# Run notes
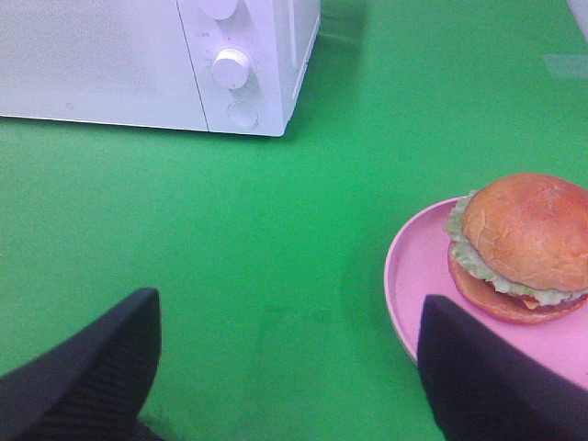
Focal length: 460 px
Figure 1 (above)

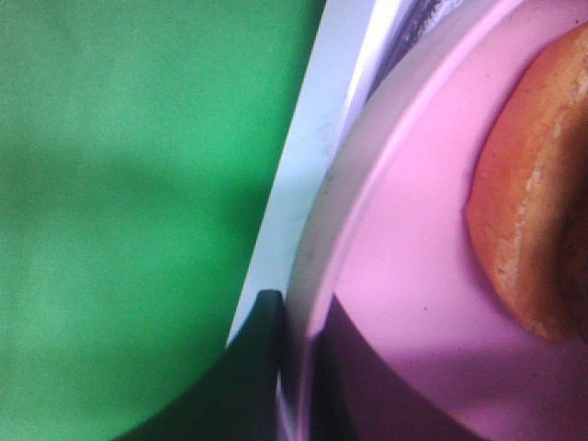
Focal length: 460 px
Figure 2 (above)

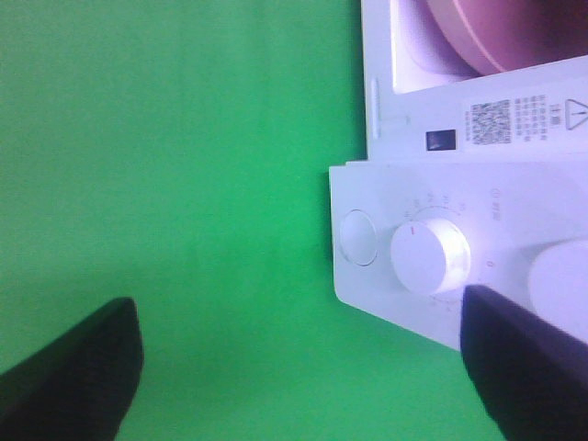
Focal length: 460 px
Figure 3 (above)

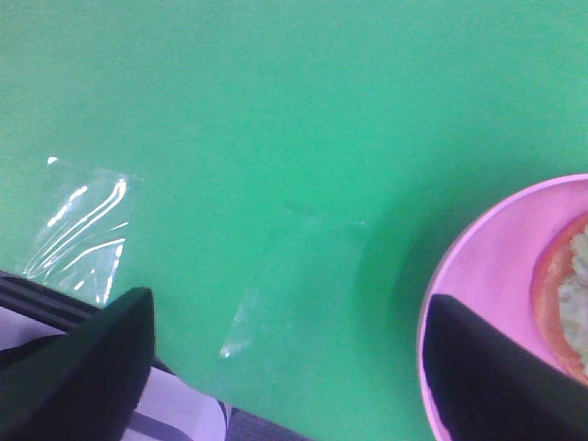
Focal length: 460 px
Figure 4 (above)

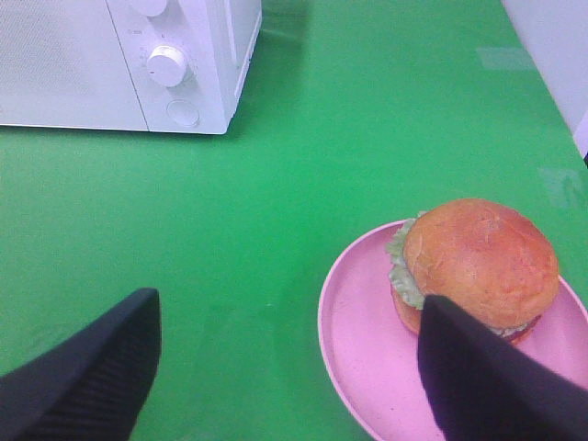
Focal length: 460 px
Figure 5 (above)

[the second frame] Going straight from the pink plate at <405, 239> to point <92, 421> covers 5.0 inches.
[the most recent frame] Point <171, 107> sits 19.5 inches from the camera.
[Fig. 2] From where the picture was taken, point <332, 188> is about 3.9 inches away.
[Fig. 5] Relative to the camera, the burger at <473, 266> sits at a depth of 11.9 inches.
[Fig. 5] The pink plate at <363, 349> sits 14.3 inches from the camera.
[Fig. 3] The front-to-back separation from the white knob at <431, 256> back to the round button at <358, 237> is 2.2 inches.
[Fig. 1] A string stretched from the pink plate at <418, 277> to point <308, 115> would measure 10.4 inches.
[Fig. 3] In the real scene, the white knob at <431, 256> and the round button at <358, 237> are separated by 2.5 inches, point to point.
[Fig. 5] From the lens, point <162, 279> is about 16.2 inches away.
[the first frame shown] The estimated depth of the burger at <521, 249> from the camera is 12.2 inches.
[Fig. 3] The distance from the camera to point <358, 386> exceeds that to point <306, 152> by 2.4 inches.
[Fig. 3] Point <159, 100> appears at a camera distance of 9.3 inches.
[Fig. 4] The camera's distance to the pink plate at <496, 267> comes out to 11.0 inches.
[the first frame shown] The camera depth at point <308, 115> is 22.4 inches.
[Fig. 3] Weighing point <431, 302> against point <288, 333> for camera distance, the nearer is point <431, 302>.
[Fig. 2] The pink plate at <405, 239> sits 5.2 inches from the camera.
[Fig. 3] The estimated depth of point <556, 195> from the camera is 6.9 inches.
